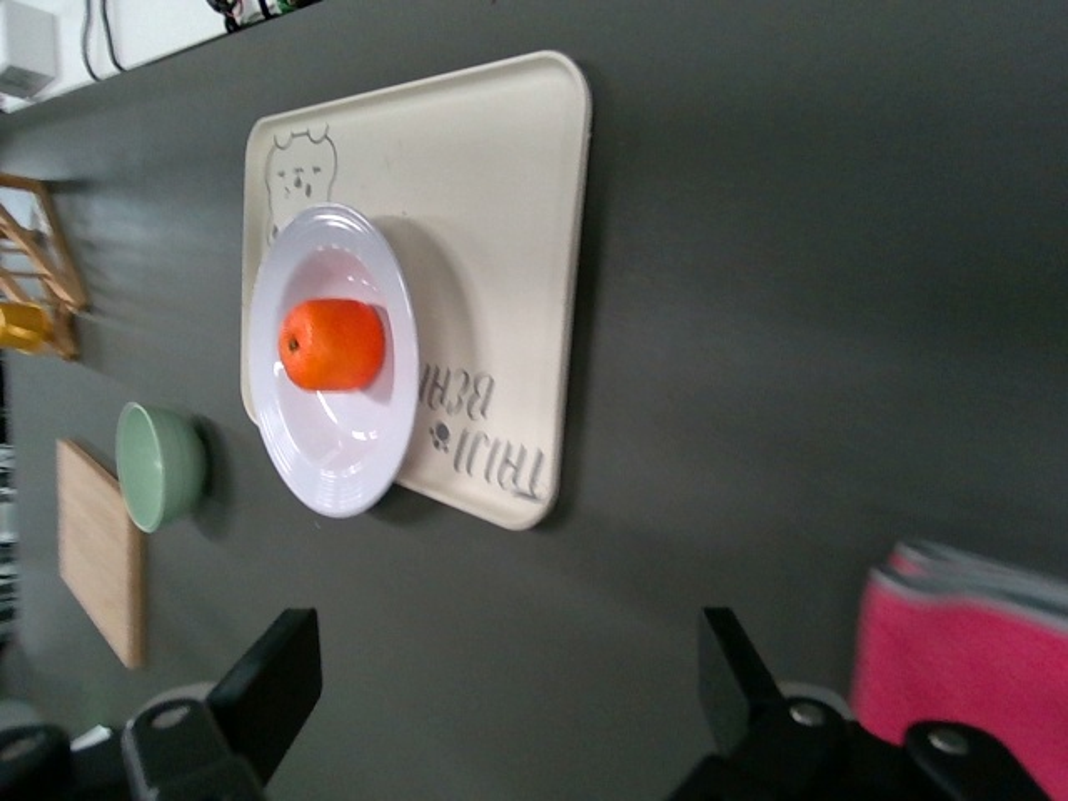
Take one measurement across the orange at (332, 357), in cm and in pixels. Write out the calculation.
Actual size: about 6.3 cm
Endpoints: (332, 299), (332, 391)
Size in the image = 391 - 299 = 92 px
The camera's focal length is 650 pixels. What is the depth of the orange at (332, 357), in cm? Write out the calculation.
Distance from the camera = focal length * actual size / size in the image = 650 * 6.3 / 92 = 44.5 cm
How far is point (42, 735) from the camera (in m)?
0.101
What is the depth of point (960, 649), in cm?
22.8
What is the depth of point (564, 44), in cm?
34.8
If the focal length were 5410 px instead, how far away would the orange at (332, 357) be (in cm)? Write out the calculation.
Distance from the camera = focal length * actual size / size in the image = 5410 * 6.3 / 92 = 370.5 cm
